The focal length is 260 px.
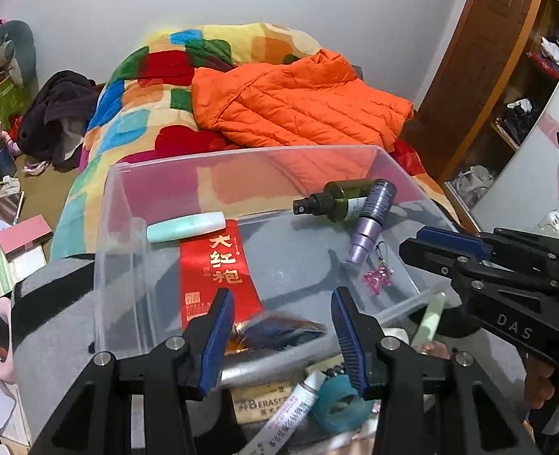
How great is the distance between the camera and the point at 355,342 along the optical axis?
2.95 inches

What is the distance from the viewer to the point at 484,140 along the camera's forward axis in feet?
3.601

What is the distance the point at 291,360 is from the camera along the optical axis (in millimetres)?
102

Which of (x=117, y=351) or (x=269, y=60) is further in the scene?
(x=269, y=60)

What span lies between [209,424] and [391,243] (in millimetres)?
237

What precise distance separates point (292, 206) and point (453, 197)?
57.90 inches

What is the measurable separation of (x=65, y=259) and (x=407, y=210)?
1.111 ft

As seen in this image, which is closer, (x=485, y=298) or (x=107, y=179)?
(x=485, y=298)

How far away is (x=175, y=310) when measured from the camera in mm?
176

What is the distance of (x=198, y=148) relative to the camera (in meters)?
0.413

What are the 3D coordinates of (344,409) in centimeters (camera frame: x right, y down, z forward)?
(4.2, 11.9, 13.4)

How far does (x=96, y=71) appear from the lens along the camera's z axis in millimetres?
1050

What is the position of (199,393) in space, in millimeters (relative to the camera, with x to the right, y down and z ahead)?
(-23, 47, 60)

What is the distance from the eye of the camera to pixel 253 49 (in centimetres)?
64.2

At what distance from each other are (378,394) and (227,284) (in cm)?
13.9

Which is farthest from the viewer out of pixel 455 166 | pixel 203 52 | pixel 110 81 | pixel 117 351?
pixel 455 166

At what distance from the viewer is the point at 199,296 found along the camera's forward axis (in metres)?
0.166

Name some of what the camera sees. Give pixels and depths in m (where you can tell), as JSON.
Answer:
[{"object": "eraser box", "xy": [260, 399], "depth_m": 0.136}, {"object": "mint tube", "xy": [186, 227], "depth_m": 0.210}, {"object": "blurred blue box", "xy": [280, 332]}, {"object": "red packet", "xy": [214, 269], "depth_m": 0.197}, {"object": "purple bottle", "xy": [368, 227], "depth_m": 0.216}, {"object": "white tube", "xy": [276, 424], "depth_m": 0.119}]
